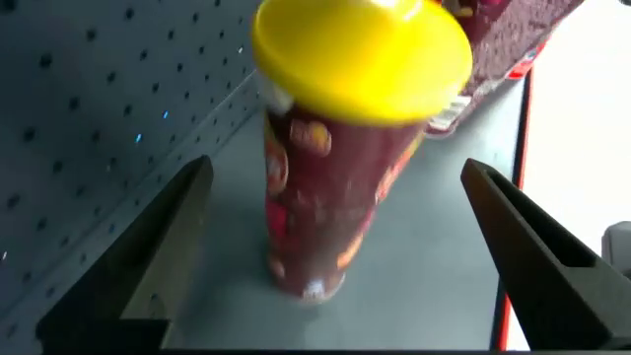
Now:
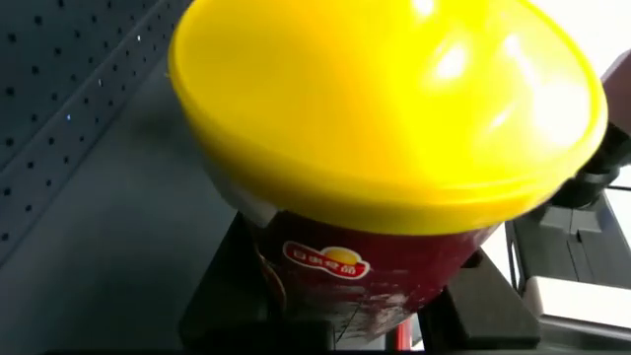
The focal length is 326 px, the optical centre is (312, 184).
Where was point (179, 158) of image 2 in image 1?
hidden
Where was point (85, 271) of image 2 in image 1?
[237, 219]
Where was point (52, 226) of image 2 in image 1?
[215, 175]
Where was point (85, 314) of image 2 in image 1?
[234, 253]
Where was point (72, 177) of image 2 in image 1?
[231, 139]
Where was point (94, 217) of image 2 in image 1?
[246, 176]
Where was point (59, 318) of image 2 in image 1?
[215, 250]
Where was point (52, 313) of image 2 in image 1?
[210, 245]
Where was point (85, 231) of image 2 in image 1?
[239, 185]
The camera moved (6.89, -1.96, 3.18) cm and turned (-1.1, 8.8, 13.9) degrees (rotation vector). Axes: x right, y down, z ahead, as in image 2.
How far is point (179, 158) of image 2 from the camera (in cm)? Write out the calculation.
Same point in image 1: hidden, so can't triangulate
Depth ≈ 31.0 cm
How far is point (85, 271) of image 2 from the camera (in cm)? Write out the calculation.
Same point in image 1: (237, 219)
Lens distortion: small
Corrected for the turn = (237, 219) rotated by (1.1, -8.8, -13.9) degrees = (193, 238)
Parallax in x = 193 - 85 = 108 px
Pixels from centre = 193 - 312 = -119 px
Depth = (focal length · move right - pixels from centre · move ahead) / parallax = (326 · 6.89 - (-119) · 3.18) / 108 = (2246.14 - (-378.42)) / 108 = 2624.56 / 108 = 24.3 cm
